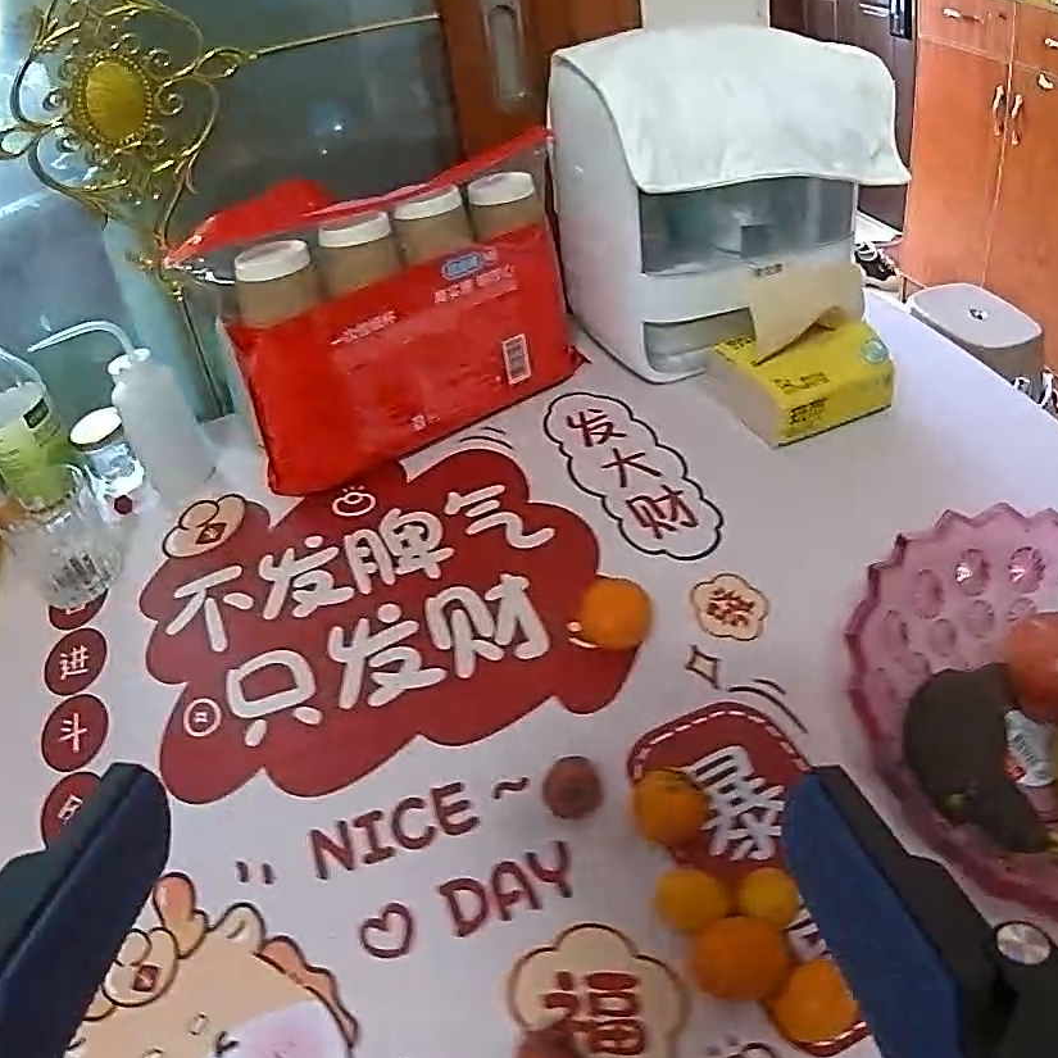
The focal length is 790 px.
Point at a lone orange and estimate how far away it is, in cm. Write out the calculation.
Location: (616, 614)
Endpoints: (600, 651), (629, 580)
Size in pixels = √((629 - 600)² + (651 - 580)²) = 77 px
Actual size ≈ 4.6 cm
Depth = focal length × actual size / size in pixels = 790 × 4.6 / 77 = 47.2 cm
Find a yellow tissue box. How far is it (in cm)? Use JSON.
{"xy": [806, 380], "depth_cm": 57.0}
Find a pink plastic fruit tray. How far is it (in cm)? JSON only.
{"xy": [959, 559], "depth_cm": 41.9}
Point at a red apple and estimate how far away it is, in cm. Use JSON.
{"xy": [1056, 662], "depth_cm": 35.0}
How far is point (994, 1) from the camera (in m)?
1.272
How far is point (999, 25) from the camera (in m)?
1.297
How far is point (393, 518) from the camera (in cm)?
59.4
